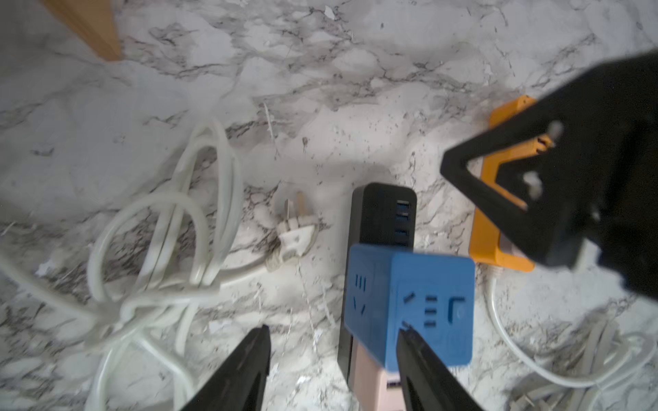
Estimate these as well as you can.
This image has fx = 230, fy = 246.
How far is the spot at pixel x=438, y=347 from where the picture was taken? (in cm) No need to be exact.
13 cm.
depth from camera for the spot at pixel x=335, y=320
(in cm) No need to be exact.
21 cm.
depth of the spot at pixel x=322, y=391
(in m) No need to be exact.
0.21 m.
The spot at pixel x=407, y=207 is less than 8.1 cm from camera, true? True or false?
False.
